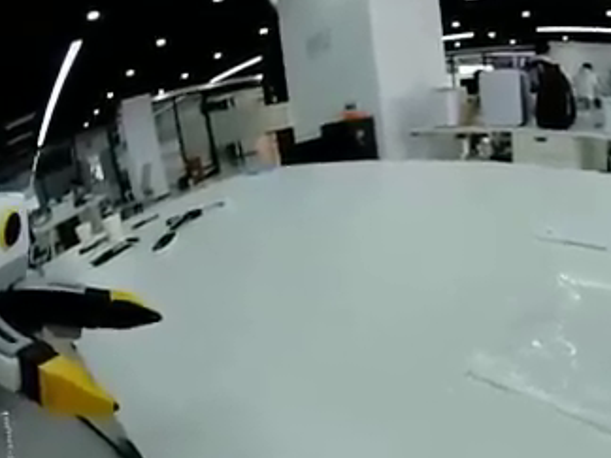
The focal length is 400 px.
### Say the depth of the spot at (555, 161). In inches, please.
The camera is 80.9 in from the spot at (555, 161).

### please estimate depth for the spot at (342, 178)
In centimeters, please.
I'd say 127.7 cm.

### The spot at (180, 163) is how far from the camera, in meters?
The depth is 6.189 m.

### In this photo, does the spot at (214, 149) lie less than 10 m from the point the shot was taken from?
yes

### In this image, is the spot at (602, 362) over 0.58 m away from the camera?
no

